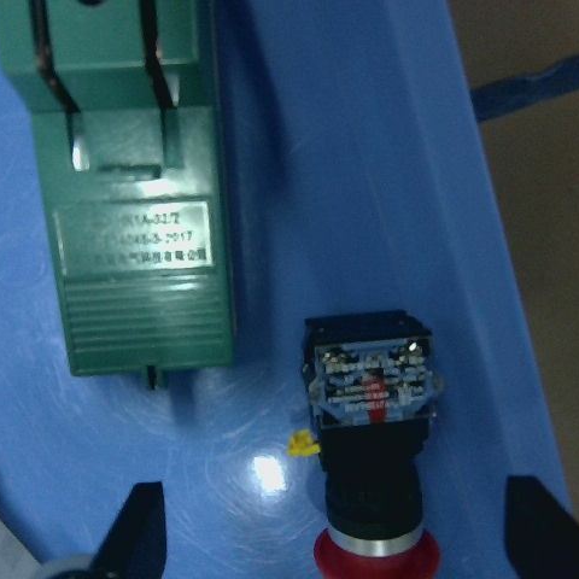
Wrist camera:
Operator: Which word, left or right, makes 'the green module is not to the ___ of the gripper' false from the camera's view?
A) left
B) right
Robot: A
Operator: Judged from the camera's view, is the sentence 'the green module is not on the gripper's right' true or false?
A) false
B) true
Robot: B
